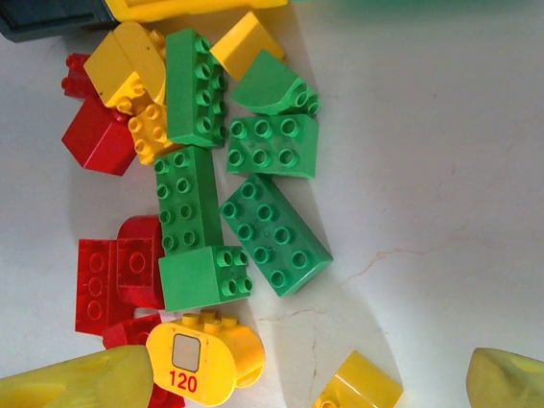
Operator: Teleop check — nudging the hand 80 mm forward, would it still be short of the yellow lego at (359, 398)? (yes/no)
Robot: No
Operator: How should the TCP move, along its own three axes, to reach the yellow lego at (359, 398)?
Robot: Right 24 mm; down 83 mm; forward 58 mm
